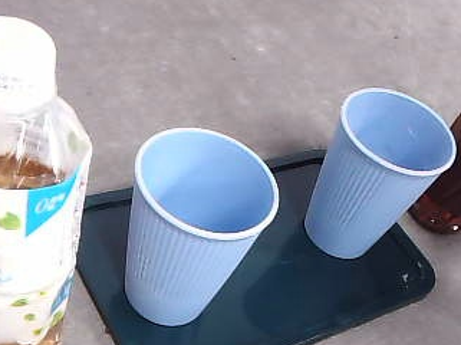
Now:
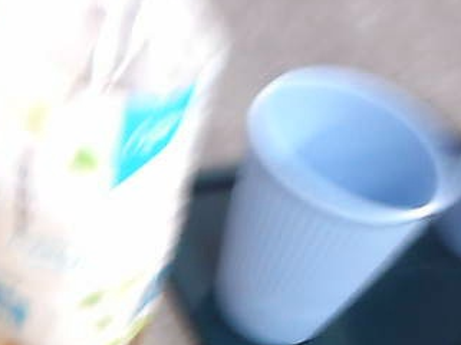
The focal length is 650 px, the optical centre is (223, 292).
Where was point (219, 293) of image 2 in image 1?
[127, 284]
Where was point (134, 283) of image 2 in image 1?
[48, 292]
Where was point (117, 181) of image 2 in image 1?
[28, 233]
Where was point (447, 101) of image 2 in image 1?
[325, 118]
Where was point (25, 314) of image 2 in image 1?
out of view
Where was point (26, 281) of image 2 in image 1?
out of view
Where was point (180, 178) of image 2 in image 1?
[71, 226]
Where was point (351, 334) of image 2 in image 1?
[228, 314]
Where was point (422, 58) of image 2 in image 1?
[308, 79]
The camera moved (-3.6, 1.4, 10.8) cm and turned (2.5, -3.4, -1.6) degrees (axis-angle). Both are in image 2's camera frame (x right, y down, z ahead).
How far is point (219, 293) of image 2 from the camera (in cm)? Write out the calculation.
In image 1: (127, 284)
Lens distortion: small
With the camera's turn undone = (127, 284) rotated by (-2.5, 3.4, 1.6) degrees = (166, 310)
Shift in x = 166 - 219 = -53 px
Pixels from centre = 166 - 223 = -57 px
Depth = (focal length · move right - pixels from centre · move ahead) / shift = (650 · (-3.6) - (-57) · 10.8) / (-53) = (-2340 - (-615.6)) / (-53) = -1724.4 / (-53) = 32.5 cm
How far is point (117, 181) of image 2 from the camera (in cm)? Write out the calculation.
In image 1: (28, 233)
Lens distortion: small
With the camera's turn undone = (28, 233) rotated by (-2.5, 3.4, 1.6) degrees = (71, 257)
Shift in y = 257 - 181 = 76 px
Pixels from centre = 257 - 292 = -35 px
Depth = (focal length · move down - pixels from centre · move ahead) / shift = (650 · 1.4 - (-35) · 10.8) / 76 = (910 - (-378)) / 76 = 1288 / 76 = 16.9 cm
